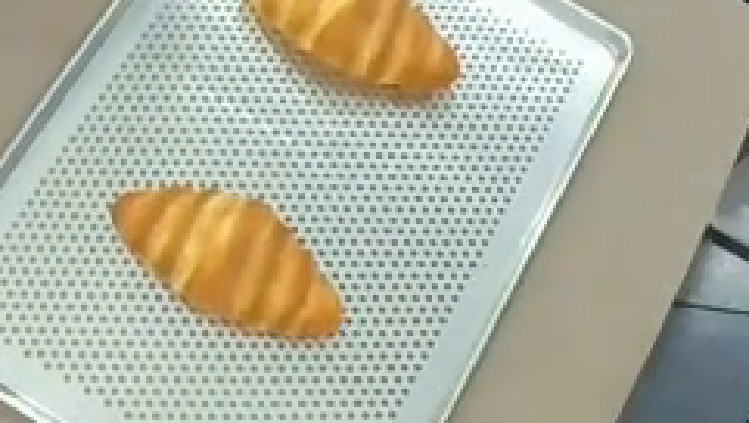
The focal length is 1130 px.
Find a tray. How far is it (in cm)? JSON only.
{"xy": [85, 328], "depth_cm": 63.4}
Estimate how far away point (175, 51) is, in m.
0.70
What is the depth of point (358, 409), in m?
0.65
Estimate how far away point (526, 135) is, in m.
0.73
